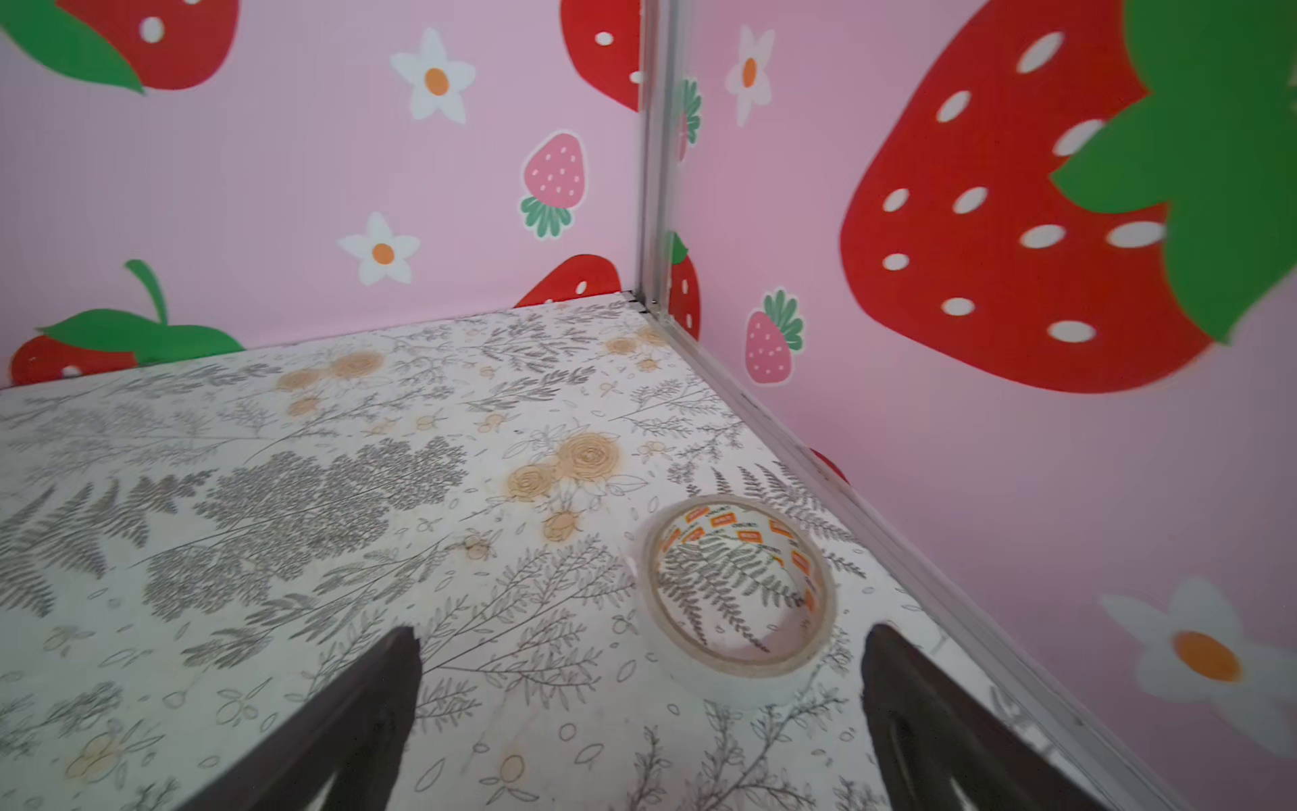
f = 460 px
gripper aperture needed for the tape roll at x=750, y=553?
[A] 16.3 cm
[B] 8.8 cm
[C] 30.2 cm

[B] 8.8 cm

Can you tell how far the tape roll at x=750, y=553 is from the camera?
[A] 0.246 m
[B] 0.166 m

[A] 0.246 m

